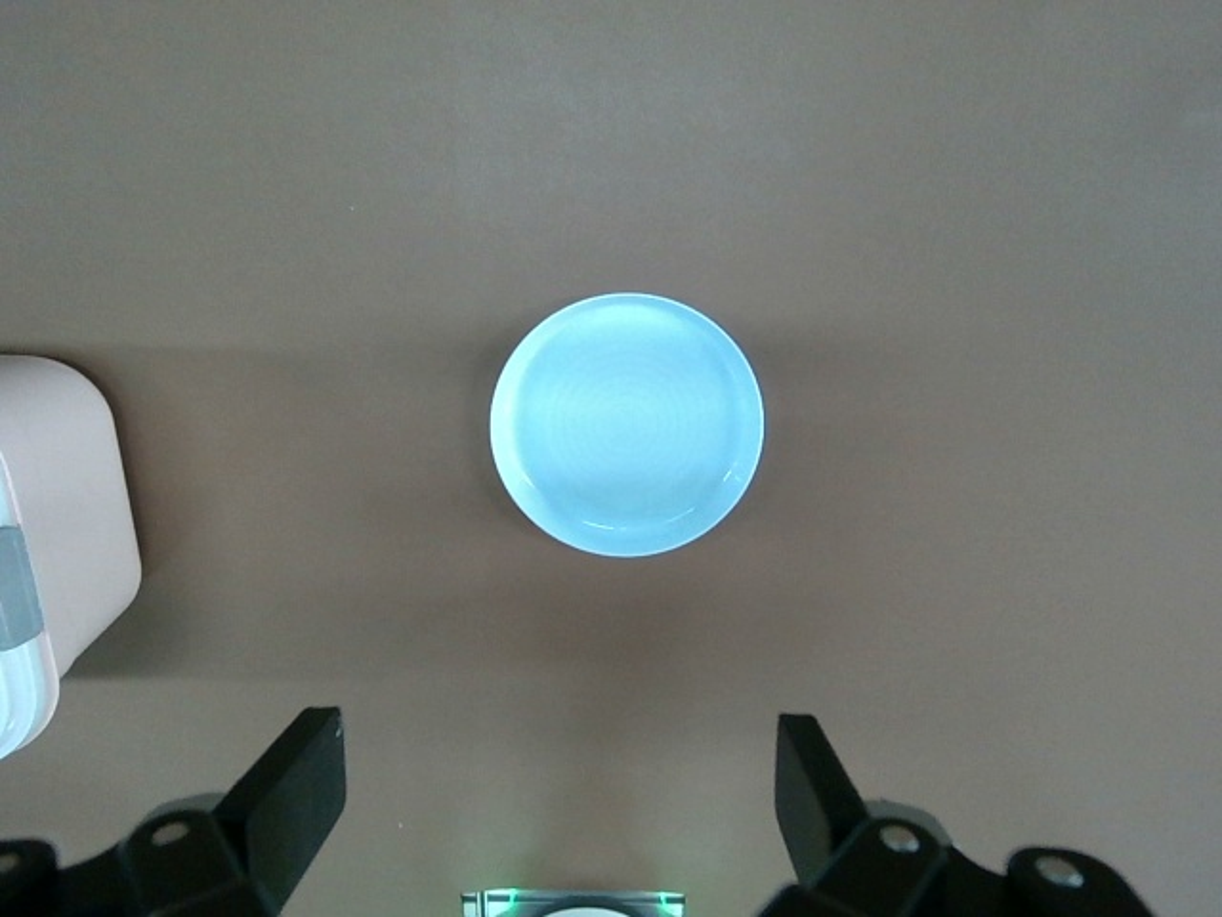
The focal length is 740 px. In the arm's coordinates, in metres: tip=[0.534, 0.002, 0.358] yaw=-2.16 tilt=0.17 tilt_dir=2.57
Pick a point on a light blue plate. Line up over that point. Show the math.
Light blue plate: at (625, 402)
Where the gripper would land: (592, 400)
Gap right in the picture ≈ 0.023 m
Gap up in the picture ≈ -0.002 m
Picture right, in the arm's axes = (cos(yaw), sin(yaw)) = (cos(-2.16), sin(-2.16)) = (-0.556, -0.831)
Picture up, in the arm's axes = (-sin(yaw), cos(yaw)) = (0.831, -0.556)
Move = gap right * picture right + gap up * picture up = 0.023 * (-0.556, -0.831) + (-0.002) * (0.831, -0.556) = (-0.014, -0.018) m
Target = tip + move = (0.534, 0.002) + (-0.014, -0.018) = (0.520, -0.016) m
Length of the move = sqrt((-0.014)^2 + (-0.018)^2) = 0.023 m
Lined up already (within 0.02 m)? 0.023 >= 0.02, so no
